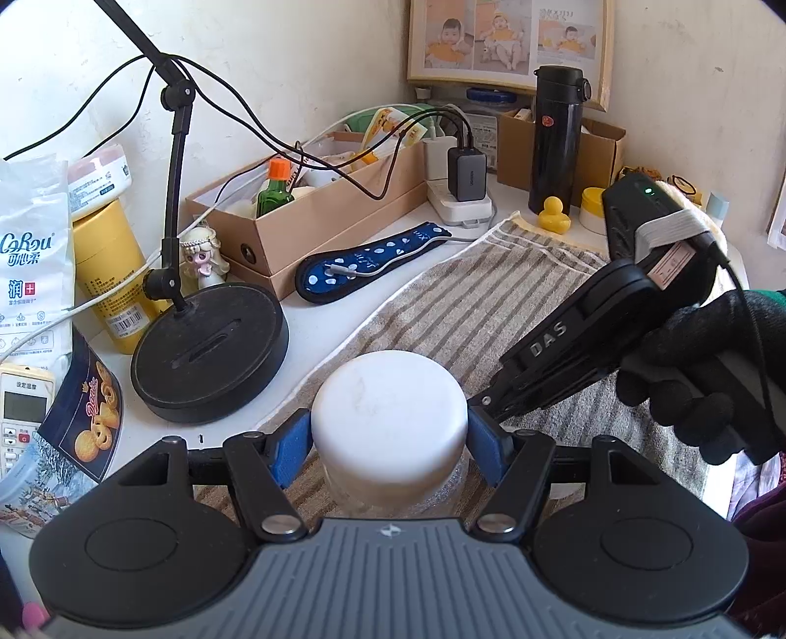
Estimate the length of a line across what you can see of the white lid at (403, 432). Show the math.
Physical size ≈ 5.3 cm
Edge pixels: (312, 434), (467, 432)
Apparent size = √((467 - 312)² + (434 - 432)²) = 155 px
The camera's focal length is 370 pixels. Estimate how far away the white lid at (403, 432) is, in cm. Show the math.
Depth = focal length × physical size / apparent size = 370 × 5.3 / 155 = 12.7 cm
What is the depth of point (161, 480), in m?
0.073
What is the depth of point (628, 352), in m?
0.173
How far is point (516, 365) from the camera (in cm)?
18.0
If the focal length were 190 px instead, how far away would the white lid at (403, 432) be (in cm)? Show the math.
Depth = focal length × physical size / apparent size = 190 × 5.3 / 155 = 6.5 cm
